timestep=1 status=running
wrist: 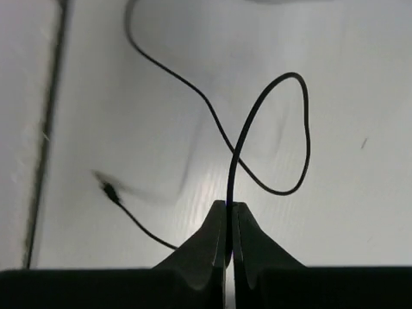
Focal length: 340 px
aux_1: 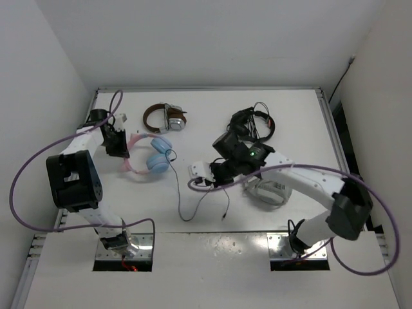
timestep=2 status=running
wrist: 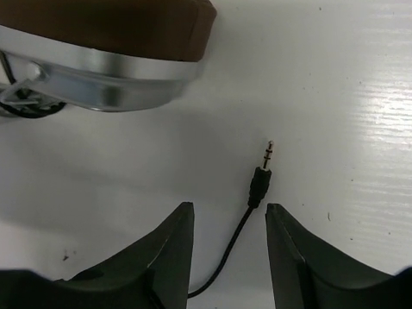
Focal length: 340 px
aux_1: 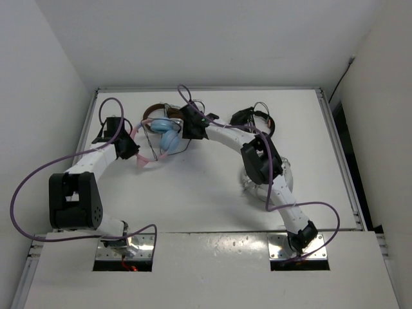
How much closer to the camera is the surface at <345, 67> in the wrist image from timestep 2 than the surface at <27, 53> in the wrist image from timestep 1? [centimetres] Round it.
12
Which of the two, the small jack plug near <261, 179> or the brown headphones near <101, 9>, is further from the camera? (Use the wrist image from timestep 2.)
small jack plug
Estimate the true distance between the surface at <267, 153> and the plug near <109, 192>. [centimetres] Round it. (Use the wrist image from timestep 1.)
13
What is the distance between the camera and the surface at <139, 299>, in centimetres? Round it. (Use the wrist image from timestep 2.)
6
